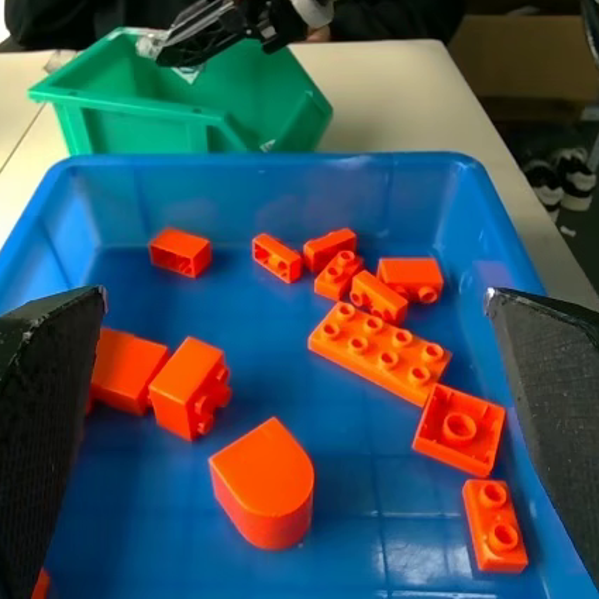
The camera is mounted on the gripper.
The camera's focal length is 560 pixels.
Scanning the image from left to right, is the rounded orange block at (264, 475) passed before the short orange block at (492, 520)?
yes

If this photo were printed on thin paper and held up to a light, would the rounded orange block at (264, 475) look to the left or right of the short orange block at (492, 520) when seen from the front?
left

